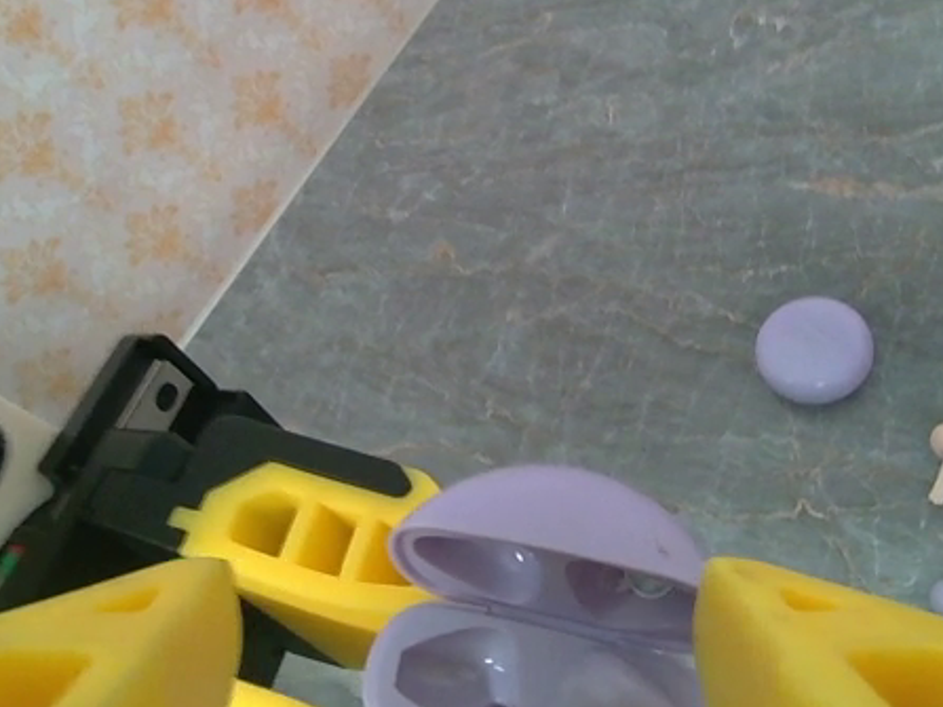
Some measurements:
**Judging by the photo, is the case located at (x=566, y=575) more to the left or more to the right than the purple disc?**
left

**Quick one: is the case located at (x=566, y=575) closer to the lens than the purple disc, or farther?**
closer

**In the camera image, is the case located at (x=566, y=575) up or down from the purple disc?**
down

